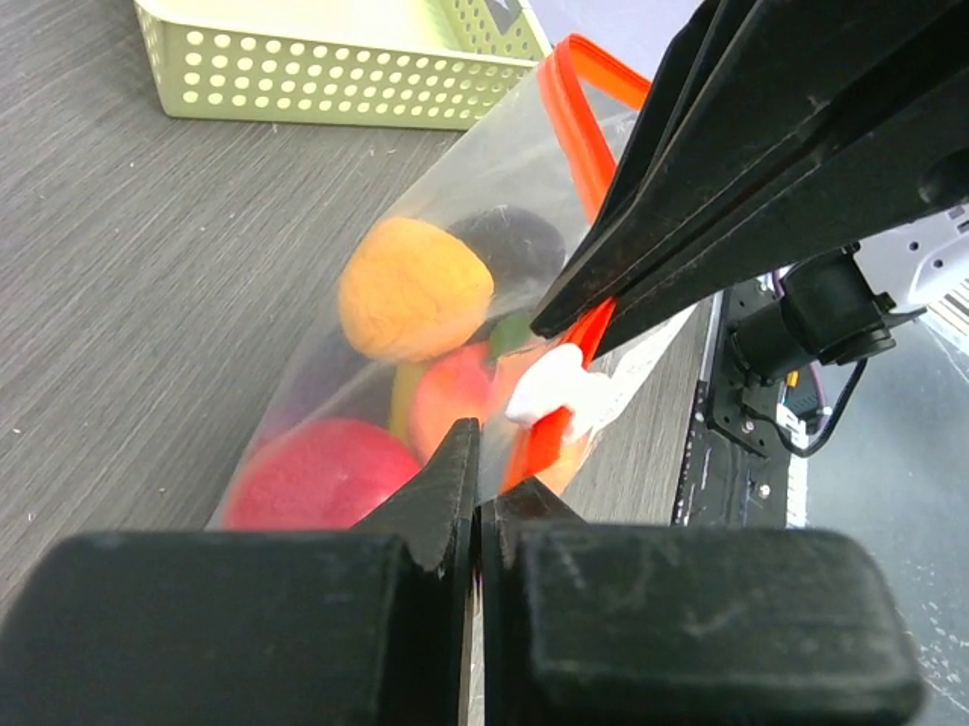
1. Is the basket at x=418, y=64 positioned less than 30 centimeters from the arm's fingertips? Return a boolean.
false
